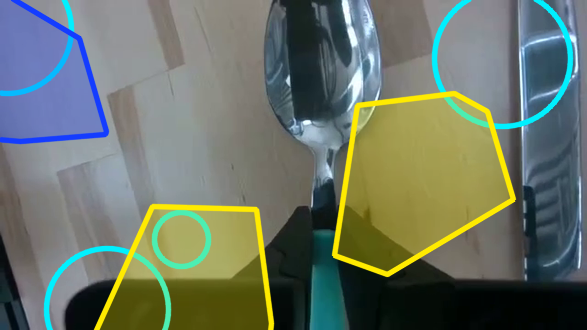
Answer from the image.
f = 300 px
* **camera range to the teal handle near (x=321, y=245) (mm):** 92
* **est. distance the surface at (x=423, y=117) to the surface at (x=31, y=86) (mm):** 165
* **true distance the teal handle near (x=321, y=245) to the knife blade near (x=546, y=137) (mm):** 72
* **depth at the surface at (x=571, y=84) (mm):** 83
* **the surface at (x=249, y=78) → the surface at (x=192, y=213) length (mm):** 57
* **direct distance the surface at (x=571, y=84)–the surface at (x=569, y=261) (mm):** 51
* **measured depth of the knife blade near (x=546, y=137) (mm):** 85
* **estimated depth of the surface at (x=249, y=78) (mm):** 108
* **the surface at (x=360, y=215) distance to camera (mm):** 103
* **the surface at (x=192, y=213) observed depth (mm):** 120
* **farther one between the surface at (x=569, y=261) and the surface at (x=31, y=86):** surface at (x=31, y=86)
